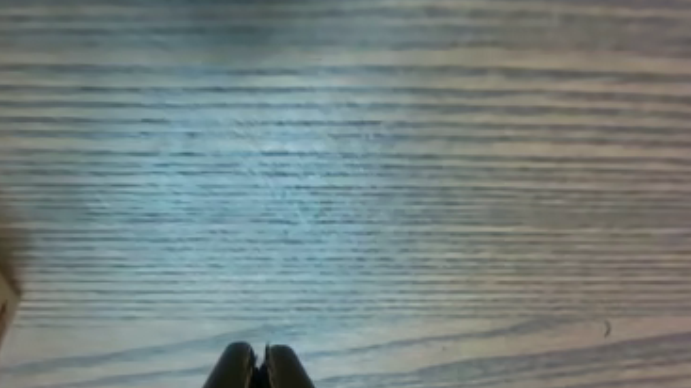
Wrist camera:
<question>Between pixel [260, 302] and pixel [72, 104], which is further from where the shot was taken? Reply in plain English.</question>
<answer>Pixel [260, 302], it's more distant.</answer>
<question>Measure how far pixel [219, 159] and pixel [72, 104] are from each other. Reply in plain English.</question>
<answer>About 33mm apart.</answer>
<question>Pixel [584, 332] is less than 270mm from camera, true?</question>
<answer>yes</answer>
<question>Estimate how far pixel [260, 302] lies from pixel [104, 83] in the physical scene. Reply in plain English.</question>
<answer>Roughly 70mm in a straight line.</answer>
<question>Depth of pixel [104, 83] from the viewer? Reply in plain English.</question>
<answer>Around 119mm.</answer>
